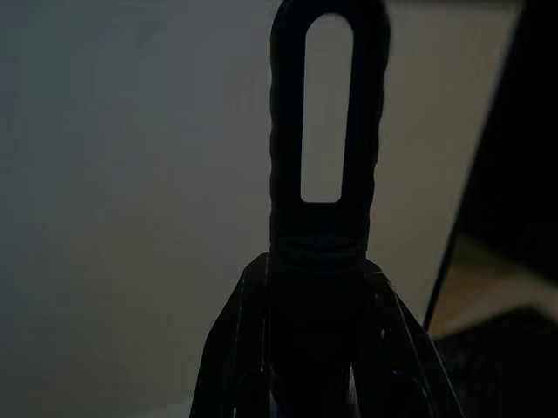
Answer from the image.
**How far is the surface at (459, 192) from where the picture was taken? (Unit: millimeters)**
about 814 mm

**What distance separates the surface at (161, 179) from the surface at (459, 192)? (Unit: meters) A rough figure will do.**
about 0.65 m

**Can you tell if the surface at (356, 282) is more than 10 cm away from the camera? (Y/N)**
N

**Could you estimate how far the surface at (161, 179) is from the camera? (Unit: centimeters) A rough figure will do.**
about 52 cm

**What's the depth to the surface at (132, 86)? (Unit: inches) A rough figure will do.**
about 18 in

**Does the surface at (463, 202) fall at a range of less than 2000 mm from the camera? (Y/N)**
Y

